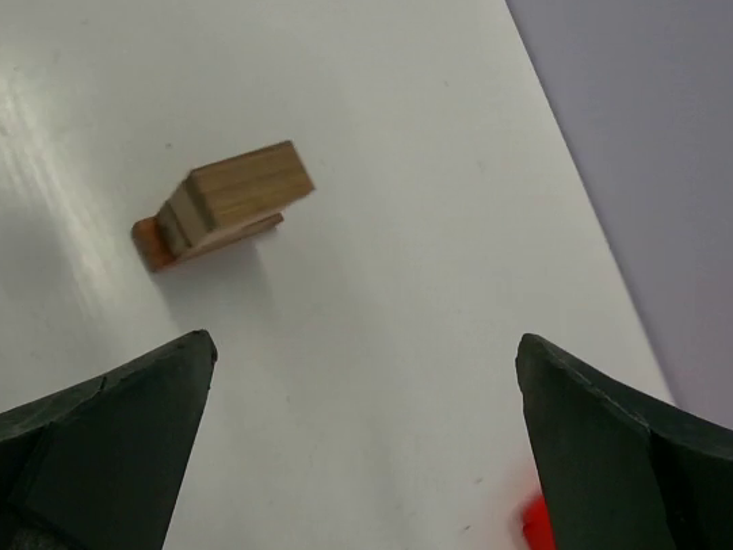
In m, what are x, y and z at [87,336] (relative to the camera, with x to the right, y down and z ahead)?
(-0.153, 0.034, 0.294)

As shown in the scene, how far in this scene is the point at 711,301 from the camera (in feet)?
1.720

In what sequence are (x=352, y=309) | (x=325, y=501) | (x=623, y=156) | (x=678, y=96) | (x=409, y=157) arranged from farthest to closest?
(x=623, y=156) > (x=678, y=96) > (x=409, y=157) > (x=352, y=309) > (x=325, y=501)

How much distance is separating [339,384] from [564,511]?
27.0 cm

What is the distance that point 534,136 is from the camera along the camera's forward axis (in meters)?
0.559

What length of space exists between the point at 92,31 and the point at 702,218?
1.755ft

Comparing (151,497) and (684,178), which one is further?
(684,178)

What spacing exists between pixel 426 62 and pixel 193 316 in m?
0.321

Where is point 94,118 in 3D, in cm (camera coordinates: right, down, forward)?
(-16.3, -9.4, 32.3)

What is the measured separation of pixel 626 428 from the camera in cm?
8.1

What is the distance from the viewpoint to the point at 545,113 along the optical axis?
1.902ft

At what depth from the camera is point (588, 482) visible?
0.312 feet

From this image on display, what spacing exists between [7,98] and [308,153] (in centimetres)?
18.6

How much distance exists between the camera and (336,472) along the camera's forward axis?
35.3cm

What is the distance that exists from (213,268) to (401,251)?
0.153 metres

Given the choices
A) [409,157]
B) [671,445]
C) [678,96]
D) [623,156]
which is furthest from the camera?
[623,156]

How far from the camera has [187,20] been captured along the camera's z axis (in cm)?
37.1

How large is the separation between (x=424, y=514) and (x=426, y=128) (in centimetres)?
31.7

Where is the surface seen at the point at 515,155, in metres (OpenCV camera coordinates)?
(0.151, -0.121, 0.534)

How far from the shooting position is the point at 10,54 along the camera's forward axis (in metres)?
0.306

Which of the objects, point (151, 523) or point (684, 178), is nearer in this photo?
point (151, 523)

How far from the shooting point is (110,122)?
1.074ft

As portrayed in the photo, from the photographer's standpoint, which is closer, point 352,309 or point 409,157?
point 352,309
